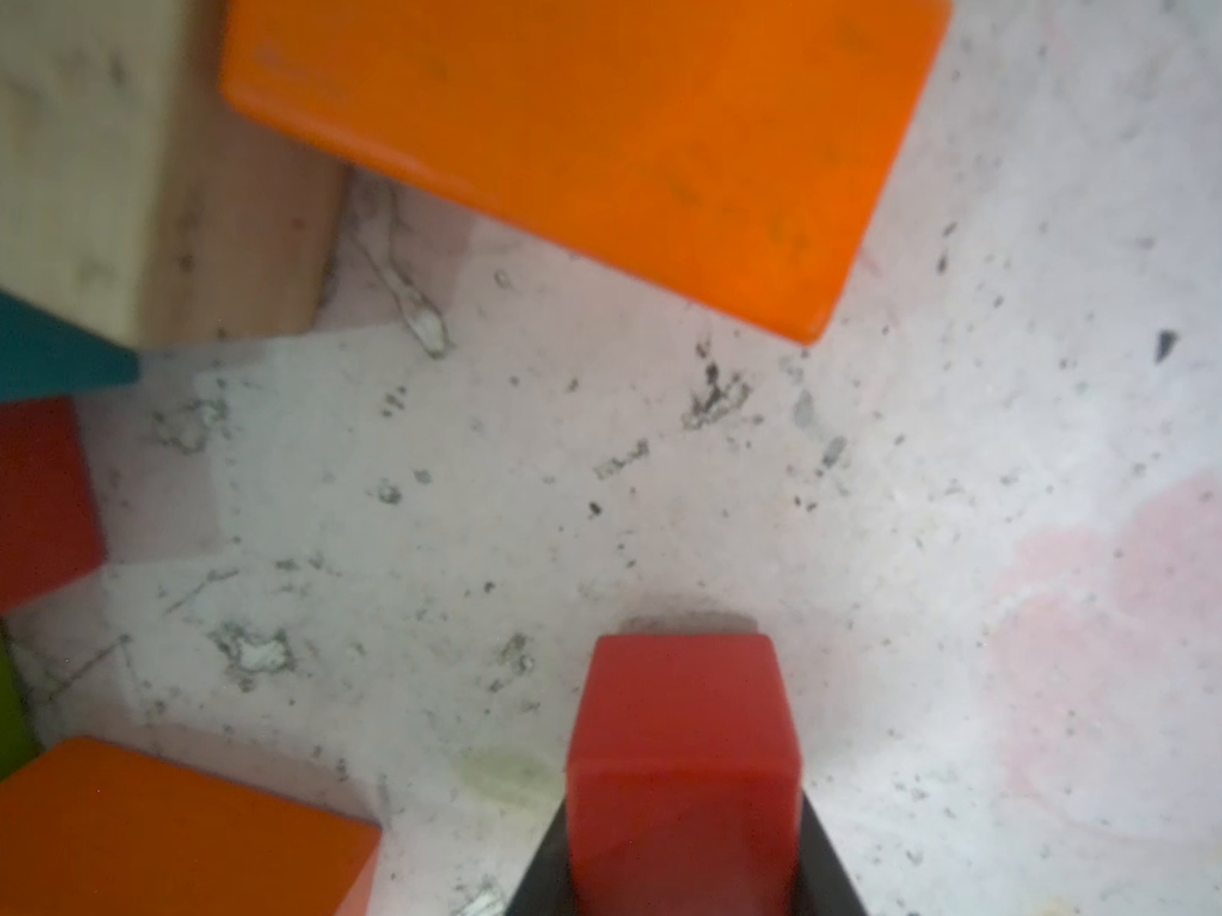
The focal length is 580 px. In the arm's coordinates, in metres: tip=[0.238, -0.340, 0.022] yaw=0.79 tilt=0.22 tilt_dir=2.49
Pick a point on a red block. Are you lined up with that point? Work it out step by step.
Red block: at (686, 766)
Going straight down, the gripper lands at: (684, 818)
Offset right in the image ≈ 0.000 m
Offset up in the image ≈ 0.024 m
Image right, in the arm's axes = (cos(yaw), sin(yaw)) = (cos(0.79), sin(0.79)) = (0.704, 0.710)
Image up, in the arm's axes = (-sin(yaw), cos(yaw)) = (-0.710, 0.704)
Move = offset right × image right + offset up × image up = 0.000 × (0.704, 0.710) + 0.024 × (-0.710, 0.704) = (-0.017, 0.017) m
Goal = tip + move = (0.238, -0.340) + (-0.017, 0.017) = (0.221, -0.323) m
Length of the move = √((-0.017)² + 0.017²) = 0.024 m
Lined up (within 0.02 m)? 0.024 ≥ 0.02, so no
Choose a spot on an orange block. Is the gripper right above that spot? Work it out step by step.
Orange block: at (124, 888)
Going straight down, the gripper lands at: (684, 818)
Offset right in the image ≈ -0.086 m
Offset up in the image ≈ -0.005 m
Image right, in the arm's axes = (cos(yaw), sin(yaw)) = (cos(0.79), sin(0.79)) = (0.704, 0.710)
Image up, in the arm's axes = (-sin(yaw), cos(yaw)) = (-0.710, 0.704)
Move = offset right × image right + offset up × image up = -0.086 × (0.704, 0.710) + (-0.005) × (-0.710, 0.704) = (-0.057, -0.065) m
Goal = tip + move = (0.238, -0.340) + (-0.057, -0.065) = (0.181, -0.405) m
Length of the move = √((-0.057)² + (-0.065)²) = 0.086 m
Lined up (within 0.02 m)? 0.086 ≥ 0.02, so no
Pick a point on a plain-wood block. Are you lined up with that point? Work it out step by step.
Plain-wood block: at (67, 168)
Going straight down, the gripper lands at: (684, 818)
Offset right in the image ≈ -0.056 m
Offset up in the image ≈ 0.087 m
Image right, in the arm's axes = (cos(yaw), sin(yaw)) = (cos(0.79), sin(0.79)) = (0.704, 0.710)
Image up, in the arm's axes = (-sin(yaw), cos(yaw)) = (-0.710, 0.704)
Move = offset right × image right + offset up × image up = -0.056 × (0.704, 0.710) + 0.087 × (-0.710, 0.704) = (-0.101, 0.021) m
Goal = tip + move = (0.238, -0.340) + (-0.101, 0.021) = (0.137, -0.319) m
Length of the move = √((-0.101)² + 0.021²) = 0.103 m
Lined up (within 0.02 m)? 0.103 ≥ 0.02, so no
